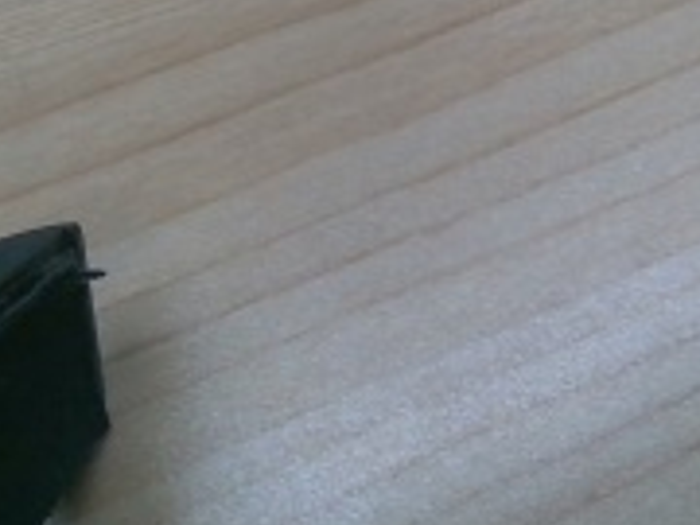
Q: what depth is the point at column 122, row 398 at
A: approximately 10.1cm
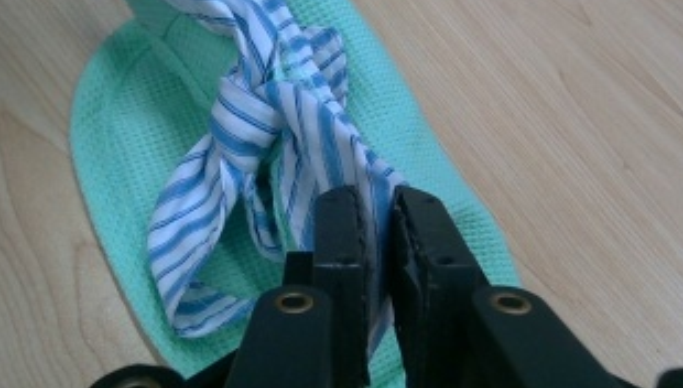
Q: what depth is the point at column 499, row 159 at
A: approximately 20.5cm
